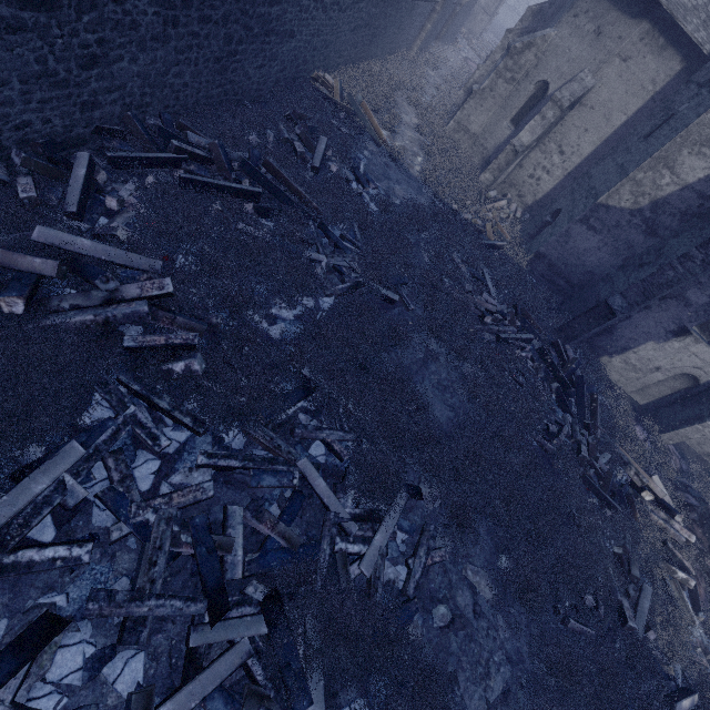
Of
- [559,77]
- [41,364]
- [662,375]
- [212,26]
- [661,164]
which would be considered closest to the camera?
[41,364]

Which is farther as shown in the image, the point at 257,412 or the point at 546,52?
the point at 546,52

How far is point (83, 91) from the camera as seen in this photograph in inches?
214

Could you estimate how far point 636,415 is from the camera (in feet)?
41.6

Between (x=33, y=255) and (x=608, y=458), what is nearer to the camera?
(x=33, y=255)

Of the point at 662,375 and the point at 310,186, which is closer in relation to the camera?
the point at 310,186

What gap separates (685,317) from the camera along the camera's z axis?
10836mm

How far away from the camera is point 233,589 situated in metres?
4.26

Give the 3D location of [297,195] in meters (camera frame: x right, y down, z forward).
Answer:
(-1.34, -3.74, 8.34)

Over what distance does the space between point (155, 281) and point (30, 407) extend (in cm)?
214

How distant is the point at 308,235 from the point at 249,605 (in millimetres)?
6848

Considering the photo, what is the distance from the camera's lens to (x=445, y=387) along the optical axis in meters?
8.09

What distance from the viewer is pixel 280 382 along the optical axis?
216 inches

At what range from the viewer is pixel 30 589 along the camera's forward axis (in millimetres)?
3465

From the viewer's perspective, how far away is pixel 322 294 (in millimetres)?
7504

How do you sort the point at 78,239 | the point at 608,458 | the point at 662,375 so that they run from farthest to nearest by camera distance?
the point at 662,375, the point at 608,458, the point at 78,239

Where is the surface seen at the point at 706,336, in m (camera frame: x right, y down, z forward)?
(11.18, -0.58, 11.30)

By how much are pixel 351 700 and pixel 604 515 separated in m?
7.11

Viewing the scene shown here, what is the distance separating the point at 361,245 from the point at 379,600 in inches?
286

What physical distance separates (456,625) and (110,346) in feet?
21.1

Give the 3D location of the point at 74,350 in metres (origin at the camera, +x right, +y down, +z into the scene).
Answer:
(-3.43, -0.06, 4.34)

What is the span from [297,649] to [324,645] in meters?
0.32

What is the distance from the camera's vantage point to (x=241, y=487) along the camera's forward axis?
4879 millimetres
